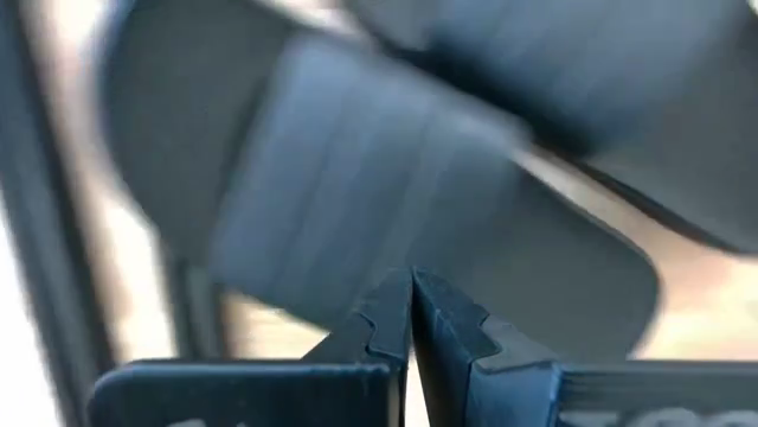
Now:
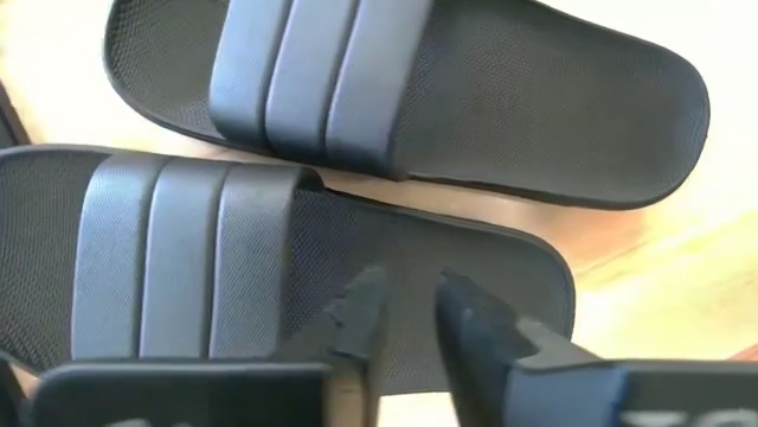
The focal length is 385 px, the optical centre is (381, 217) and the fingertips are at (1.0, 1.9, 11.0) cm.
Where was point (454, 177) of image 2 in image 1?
[615, 176]
